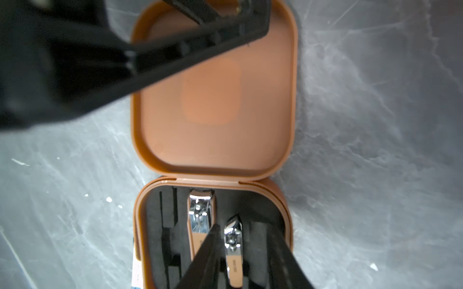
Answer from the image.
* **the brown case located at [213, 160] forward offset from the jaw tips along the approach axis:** 3 centimetres.
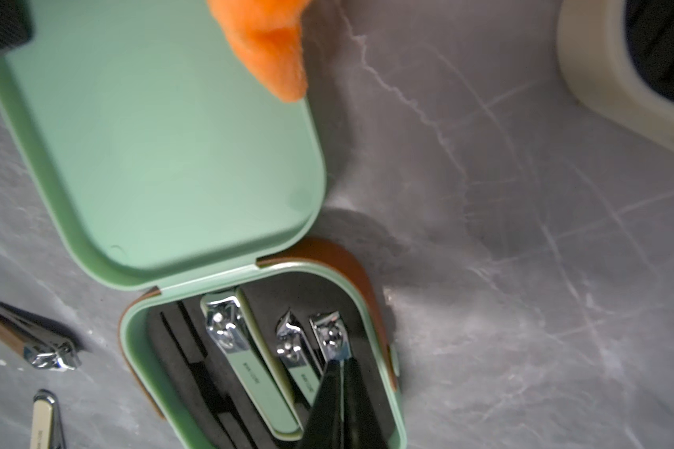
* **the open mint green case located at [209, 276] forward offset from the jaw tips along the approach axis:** 2 centimetres.
